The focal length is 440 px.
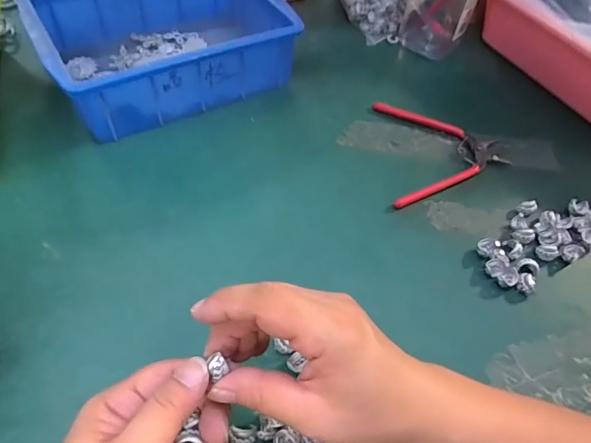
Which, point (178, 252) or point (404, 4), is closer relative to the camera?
point (178, 252)

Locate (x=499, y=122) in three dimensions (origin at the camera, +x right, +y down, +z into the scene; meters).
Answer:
(0.220, -0.107, 0.477)

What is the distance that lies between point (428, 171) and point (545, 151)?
13.8 cm

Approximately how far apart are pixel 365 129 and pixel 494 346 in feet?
0.802

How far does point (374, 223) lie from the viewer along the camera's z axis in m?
0.393

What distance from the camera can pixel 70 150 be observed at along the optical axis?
41.5cm

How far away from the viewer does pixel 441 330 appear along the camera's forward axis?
1.123 feet

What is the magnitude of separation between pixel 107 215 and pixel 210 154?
0.366 feet

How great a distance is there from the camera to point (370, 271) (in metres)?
0.366

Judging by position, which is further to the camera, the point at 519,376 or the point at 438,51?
the point at 438,51

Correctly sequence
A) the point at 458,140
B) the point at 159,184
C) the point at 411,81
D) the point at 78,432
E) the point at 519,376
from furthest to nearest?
1. the point at 411,81
2. the point at 458,140
3. the point at 159,184
4. the point at 519,376
5. the point at 78,432

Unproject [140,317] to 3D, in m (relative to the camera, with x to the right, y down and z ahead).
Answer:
(-0.115, 0.071, 0.329)

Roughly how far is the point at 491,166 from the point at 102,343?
0.383 meters

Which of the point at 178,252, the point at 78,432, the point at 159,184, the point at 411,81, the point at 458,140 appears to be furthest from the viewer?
the point at 411,81

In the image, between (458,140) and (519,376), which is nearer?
(519,376)

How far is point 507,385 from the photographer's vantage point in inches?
12.50

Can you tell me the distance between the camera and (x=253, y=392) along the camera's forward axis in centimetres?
21.6

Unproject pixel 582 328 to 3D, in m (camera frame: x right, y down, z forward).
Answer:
(0.226, 0.084, 0.346)

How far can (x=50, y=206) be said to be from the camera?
0.375 meters

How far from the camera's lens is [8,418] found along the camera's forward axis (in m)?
0.278

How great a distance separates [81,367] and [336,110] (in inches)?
13.50

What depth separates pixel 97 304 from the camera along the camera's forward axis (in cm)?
33.2

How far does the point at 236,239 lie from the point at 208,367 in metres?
0.169
